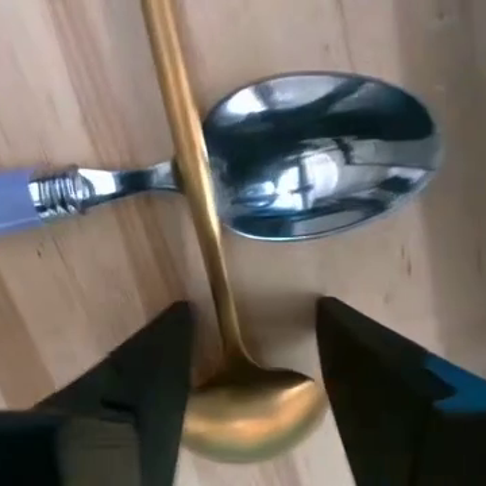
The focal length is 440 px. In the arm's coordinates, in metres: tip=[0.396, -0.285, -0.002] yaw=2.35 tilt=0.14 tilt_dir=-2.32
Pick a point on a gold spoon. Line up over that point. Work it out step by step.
Gold spoon: at (255, 409)
Spot straight below the gripper: (255, 310)
Gap right in the image ≈ -0.001 m
Gap up in the image ≈ -0.021 m
Image right, in the arm's axes = (cos(yaw), sin(yaw)) = (cos(2.35), sin(2.35)) = (-0.703, 0.711)
Image up, in the arm's axes = (-sin(yaw), cos(yaw)) = (-0.711, -0.703)
Move = gap right · image right + gap up · image up = -0.001 · (-0.703, 0.711) + (-0.021) · (-0.711, -0.703) = (0.016, 0.014) m
New position = tip + move = (0.396, -0.285) + (0.016, 0.014) = (0.412, -0.271) m
Distance to move = √(0.016² + 0.014²) = 0.021 m
Lined up already (within 0.02 m)? 0.021 ≥ 0.02, so no
